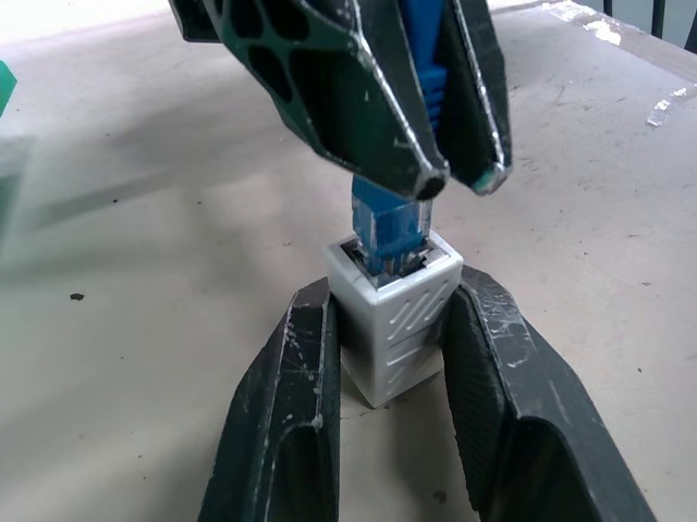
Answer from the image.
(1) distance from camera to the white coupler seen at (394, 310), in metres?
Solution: Approx. 0.073 metres.
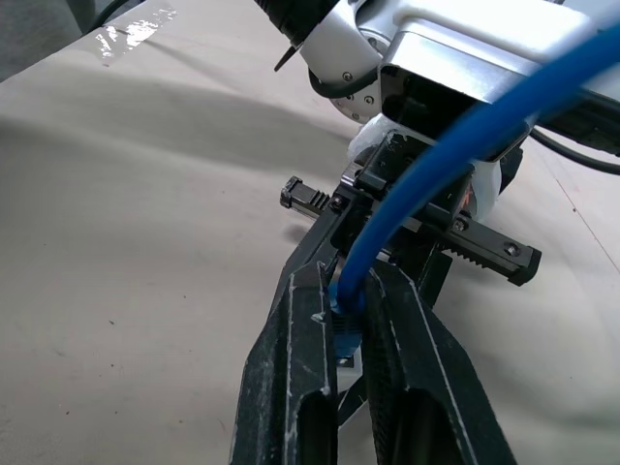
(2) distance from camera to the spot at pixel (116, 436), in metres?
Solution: Approx. 0.110 metres.
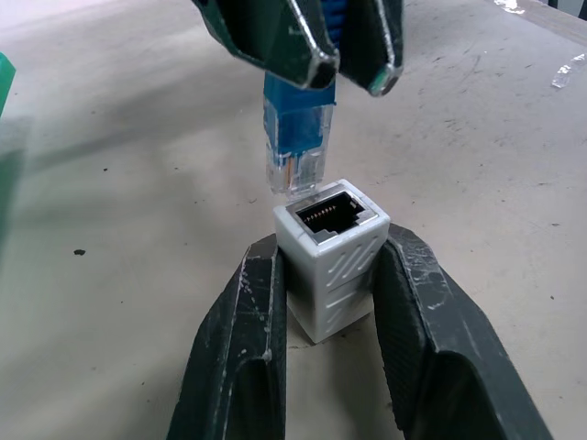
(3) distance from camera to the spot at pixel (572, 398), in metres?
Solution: Approx. 0.078 metres.
